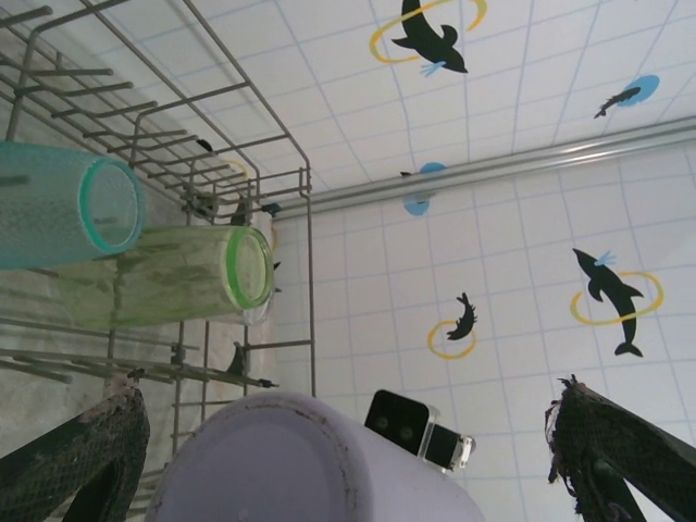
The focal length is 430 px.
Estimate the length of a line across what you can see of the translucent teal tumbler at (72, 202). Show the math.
Actual span ≈ 6.2 cm
Edges: (72, 149), (72, 262)
Span in pixels = 262 − 149 = 113 px
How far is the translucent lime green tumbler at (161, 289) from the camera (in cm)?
32.1
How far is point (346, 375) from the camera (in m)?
0.770
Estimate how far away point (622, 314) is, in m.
0.669
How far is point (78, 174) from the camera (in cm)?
21.6
